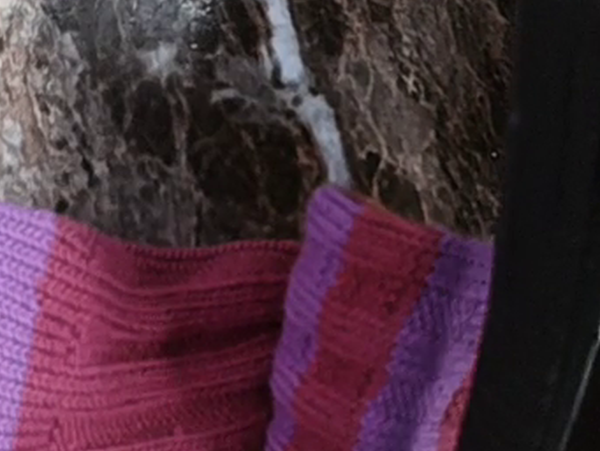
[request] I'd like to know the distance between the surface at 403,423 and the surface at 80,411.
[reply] 3.9 cm
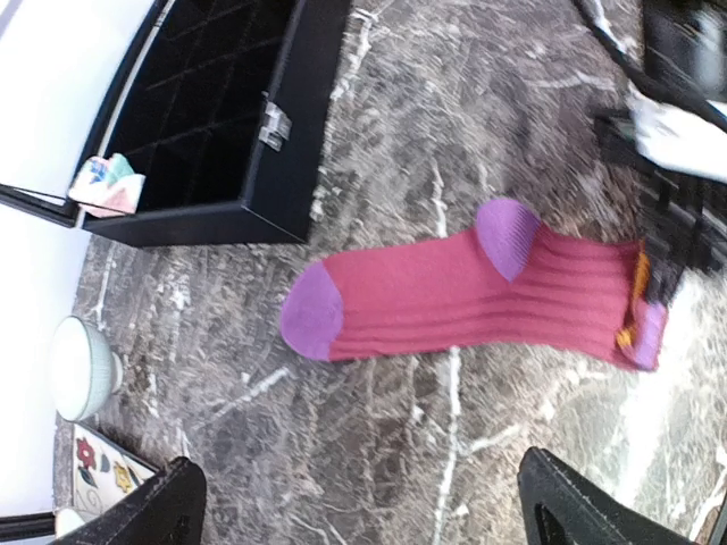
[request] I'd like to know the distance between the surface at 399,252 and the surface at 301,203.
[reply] 8.4 cm
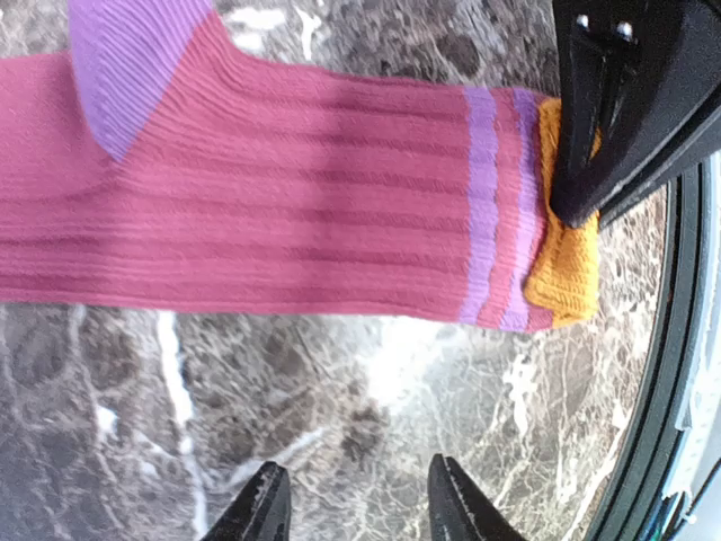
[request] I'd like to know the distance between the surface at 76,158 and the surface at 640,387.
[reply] 24.2 cm
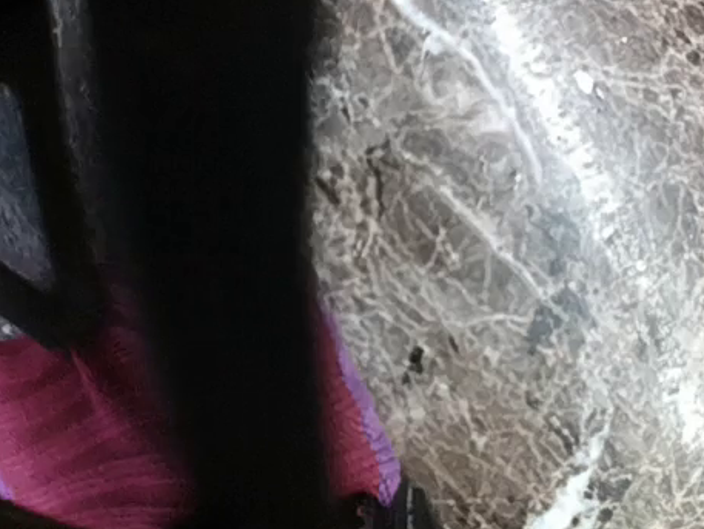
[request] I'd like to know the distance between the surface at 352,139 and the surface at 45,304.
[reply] 7.5 cm
